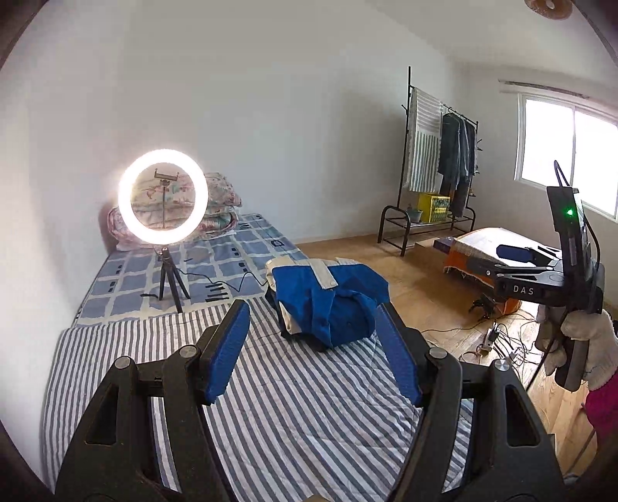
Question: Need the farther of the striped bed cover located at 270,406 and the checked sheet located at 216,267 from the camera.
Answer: the checked sheet

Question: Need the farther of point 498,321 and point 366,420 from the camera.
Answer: point 498,321

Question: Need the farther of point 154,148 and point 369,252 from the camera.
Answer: point 369,252

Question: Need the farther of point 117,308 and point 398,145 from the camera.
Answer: point 398,145

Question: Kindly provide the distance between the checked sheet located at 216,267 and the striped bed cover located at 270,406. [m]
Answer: 0.695 meters

